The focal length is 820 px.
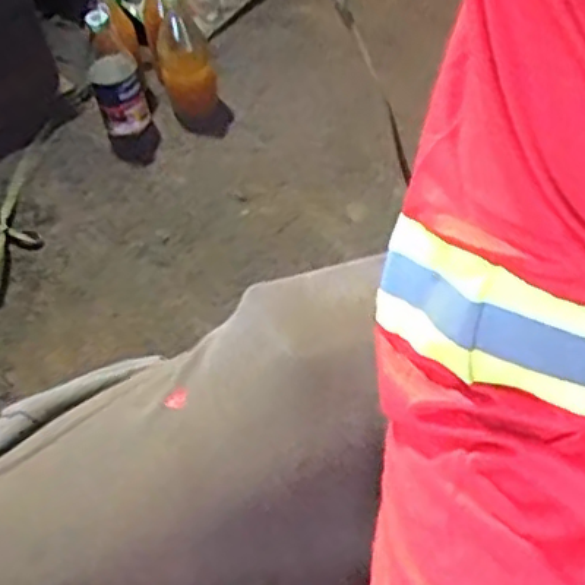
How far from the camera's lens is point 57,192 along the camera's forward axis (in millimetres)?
1062

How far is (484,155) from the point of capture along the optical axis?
0.977 ft

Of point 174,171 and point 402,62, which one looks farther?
point 402,62

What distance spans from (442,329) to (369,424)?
0.110 meters

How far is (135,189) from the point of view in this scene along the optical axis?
1.051 metres

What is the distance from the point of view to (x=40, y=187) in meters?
1.070

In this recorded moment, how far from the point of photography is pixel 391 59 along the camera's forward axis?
1.216m

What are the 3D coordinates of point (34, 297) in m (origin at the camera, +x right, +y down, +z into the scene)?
(-0.295, 0.006, 0.948)

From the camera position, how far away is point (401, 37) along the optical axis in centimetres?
124.1

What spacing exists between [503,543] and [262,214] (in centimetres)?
72.8

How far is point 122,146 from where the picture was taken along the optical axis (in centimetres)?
111.1

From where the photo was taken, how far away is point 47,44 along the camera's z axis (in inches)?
48.64

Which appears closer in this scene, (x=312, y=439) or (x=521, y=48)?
(x=521, y=48)

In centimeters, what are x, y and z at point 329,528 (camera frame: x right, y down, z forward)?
(1.8, 11.6, 40.3)

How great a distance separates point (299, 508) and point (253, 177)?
0.691m

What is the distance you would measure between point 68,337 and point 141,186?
236 millimetres

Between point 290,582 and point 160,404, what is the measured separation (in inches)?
4.31

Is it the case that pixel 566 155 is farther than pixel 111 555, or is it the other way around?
pixel 111 555

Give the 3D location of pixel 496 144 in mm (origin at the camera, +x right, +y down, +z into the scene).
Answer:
(72, -53, 289)

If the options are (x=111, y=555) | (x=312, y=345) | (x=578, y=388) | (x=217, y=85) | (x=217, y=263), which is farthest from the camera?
(x=217, y=85)

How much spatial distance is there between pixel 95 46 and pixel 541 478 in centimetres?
87.2

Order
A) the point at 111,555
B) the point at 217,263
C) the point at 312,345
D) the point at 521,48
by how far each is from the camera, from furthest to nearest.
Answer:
the point at 217,263 → the point at 312,345 → the point at 111,555 → the point at 521,48

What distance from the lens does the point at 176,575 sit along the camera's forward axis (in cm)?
38.6
